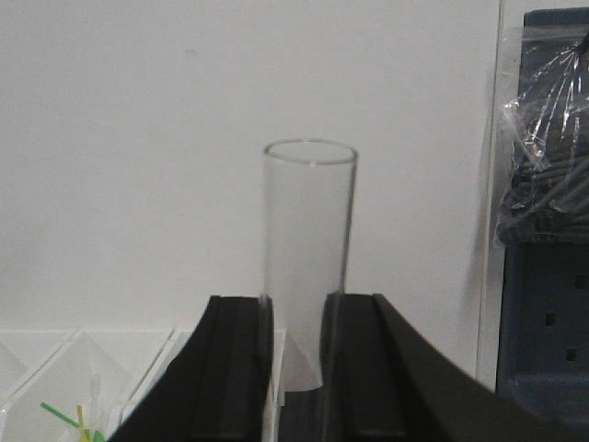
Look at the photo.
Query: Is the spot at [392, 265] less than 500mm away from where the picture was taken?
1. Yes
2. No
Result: 2
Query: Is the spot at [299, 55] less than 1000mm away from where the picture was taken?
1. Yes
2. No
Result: 1
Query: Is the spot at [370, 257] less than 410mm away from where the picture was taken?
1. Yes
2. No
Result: 2
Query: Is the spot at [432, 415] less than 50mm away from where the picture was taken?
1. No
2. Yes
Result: 1
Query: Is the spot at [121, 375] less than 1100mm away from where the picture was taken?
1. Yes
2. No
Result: 1
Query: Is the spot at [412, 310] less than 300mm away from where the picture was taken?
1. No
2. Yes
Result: 1
